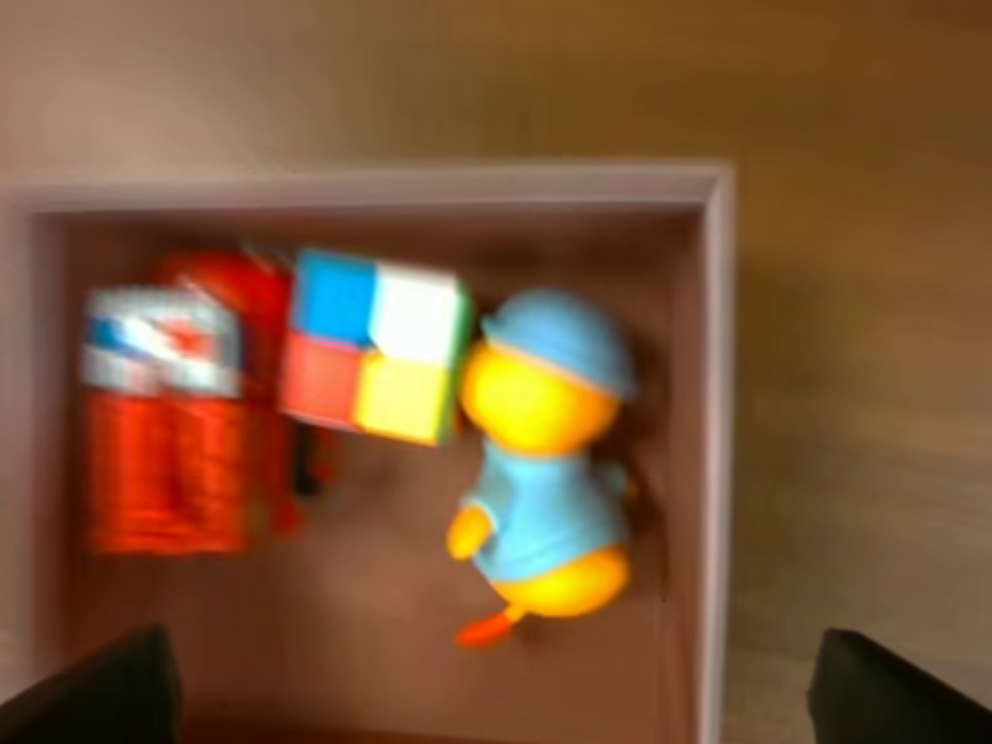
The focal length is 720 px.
Sweeping the duck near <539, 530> away from the multicoloured cube near <381, 313> means moving it which way in the image, right or left? right
Which side of the duck, right or left from the camera's view, can a gripper come in from sideways with no risk of bumping the multicoloured cube near <381, 313>? right
If the screen darkens row by row starting at the bottom, which of the multicoloured cube near <381, 313> or the duck goes dark first? the duck
If the photo is rotated 90 degrees clockwise, which ends up farther left: the multicoloured cube near <381, 313> or the duck? the duck
